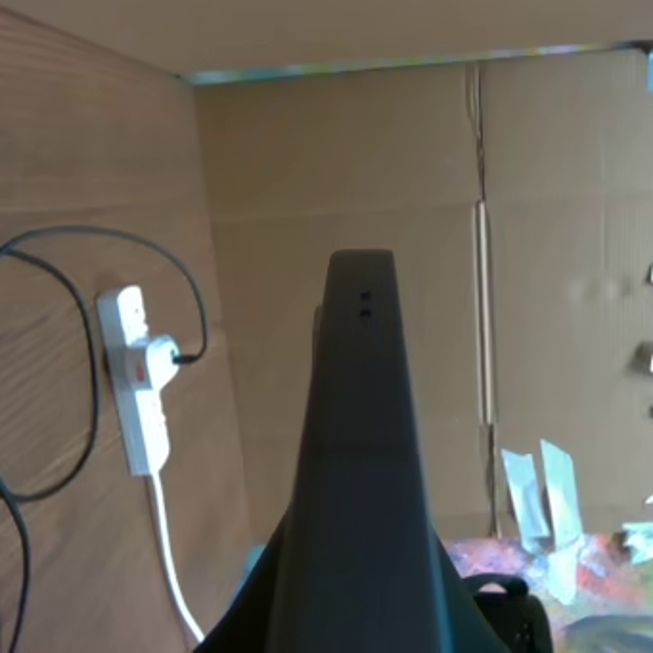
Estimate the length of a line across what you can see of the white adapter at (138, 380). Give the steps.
Real size ≈ 6.5 cm
Edges: (114, 386), (178, 372)
Size in pixels = √((178 − 114)² + (386 − 372)²) = 66 px
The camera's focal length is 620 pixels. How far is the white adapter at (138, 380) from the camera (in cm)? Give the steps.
Depth = focal length × real size ÷ size in pixels = 620 × 6.5 ÷ 66 = 61.1 cm
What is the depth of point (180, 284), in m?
0.870
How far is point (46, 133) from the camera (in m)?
0.562
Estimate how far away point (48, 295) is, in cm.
55.1
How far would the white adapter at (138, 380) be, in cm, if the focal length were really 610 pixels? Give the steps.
Depth = focal length × real size ÷ size in pixels = 610 × 6.5 ÷ 66 = 60.1 cm
